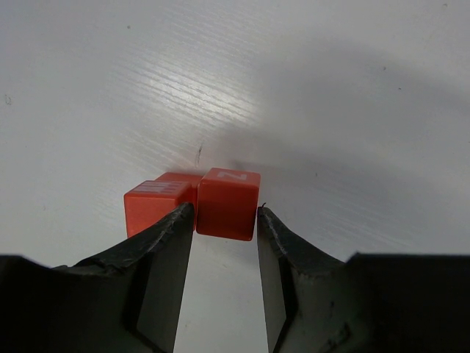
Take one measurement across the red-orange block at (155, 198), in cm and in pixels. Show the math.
Physical span ≈ 3.7 cm
Edges: (126, 216), (184, 181)
Span in the image = √((184 - 126)² + (216 - 181)²) = 68 px
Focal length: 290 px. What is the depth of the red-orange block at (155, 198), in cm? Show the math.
Distance = focal length · physical span / span in the image = 290 · 3.7 / 68 = 15.8 cm
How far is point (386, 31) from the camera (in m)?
0.17
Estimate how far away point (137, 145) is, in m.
0.20
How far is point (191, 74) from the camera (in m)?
0.19
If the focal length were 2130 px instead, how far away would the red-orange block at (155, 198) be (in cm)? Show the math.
Distance = focal length · physical span / span in the image = 2130 · 3.7 / 68 = 115.9 cm
